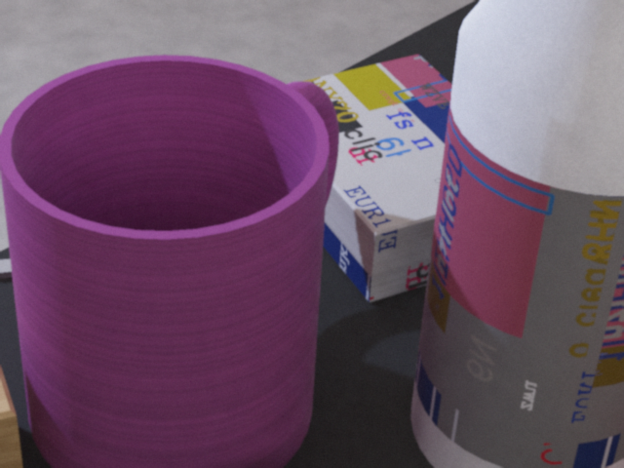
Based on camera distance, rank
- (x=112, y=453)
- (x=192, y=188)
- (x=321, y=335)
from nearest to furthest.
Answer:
(x=112, y=453), (x=192, y=188), (x=321, y=335)

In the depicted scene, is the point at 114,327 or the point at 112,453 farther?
the point at 112,453

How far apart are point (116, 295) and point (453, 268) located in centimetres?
8.4

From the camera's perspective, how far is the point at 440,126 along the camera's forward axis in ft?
1.520

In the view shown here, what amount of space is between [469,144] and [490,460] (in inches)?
3.62

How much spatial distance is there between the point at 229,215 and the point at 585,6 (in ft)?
0.463

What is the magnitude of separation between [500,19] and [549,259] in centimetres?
5.6

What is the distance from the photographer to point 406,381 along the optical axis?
405 millimetres

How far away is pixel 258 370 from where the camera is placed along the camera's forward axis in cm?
34.3

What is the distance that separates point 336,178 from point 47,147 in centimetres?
10.8

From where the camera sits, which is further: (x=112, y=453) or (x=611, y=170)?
(x=112, y=453)

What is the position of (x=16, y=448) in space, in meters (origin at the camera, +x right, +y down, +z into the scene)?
(-0.075, 0.054, 0.344)

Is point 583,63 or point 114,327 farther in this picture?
point 114,327

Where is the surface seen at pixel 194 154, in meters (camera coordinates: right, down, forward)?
(-0.033, -0.023, 0.386)

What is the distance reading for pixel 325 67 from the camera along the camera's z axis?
1.768 meters

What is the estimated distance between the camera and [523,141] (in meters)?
0.302

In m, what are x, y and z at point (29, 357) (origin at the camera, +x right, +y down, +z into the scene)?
(-0.073, 0.032, 0.354)

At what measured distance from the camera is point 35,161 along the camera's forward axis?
35.7 cm

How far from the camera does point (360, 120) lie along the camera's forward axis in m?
0.464

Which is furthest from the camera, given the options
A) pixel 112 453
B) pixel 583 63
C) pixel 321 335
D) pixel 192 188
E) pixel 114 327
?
pixel 321 335

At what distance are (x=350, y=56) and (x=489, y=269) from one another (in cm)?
148.8

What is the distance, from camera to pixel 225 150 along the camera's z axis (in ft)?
1.256

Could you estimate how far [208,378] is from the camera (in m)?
0.335
